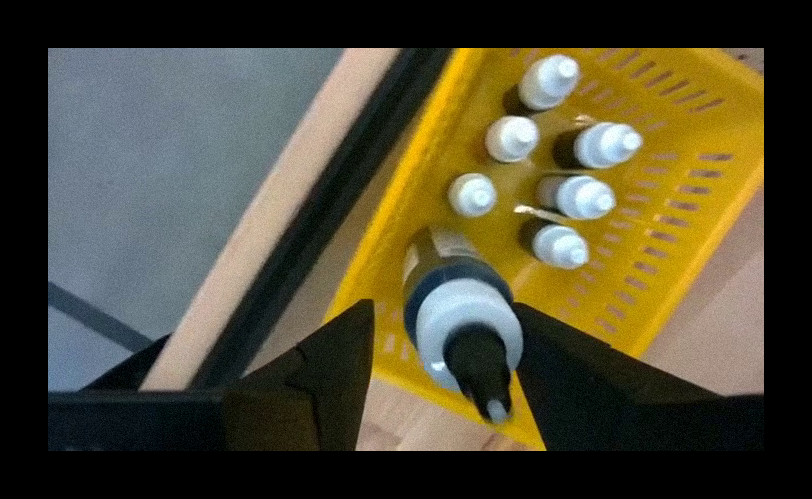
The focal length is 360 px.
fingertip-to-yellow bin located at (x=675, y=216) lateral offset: 3.8 inches to the right.
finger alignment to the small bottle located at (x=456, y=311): 0.1 inches to the right, then 0.5 inches up.
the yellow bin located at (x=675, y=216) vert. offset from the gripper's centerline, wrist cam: 0.8 inches up.
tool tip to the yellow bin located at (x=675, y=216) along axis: 1.8 inches.
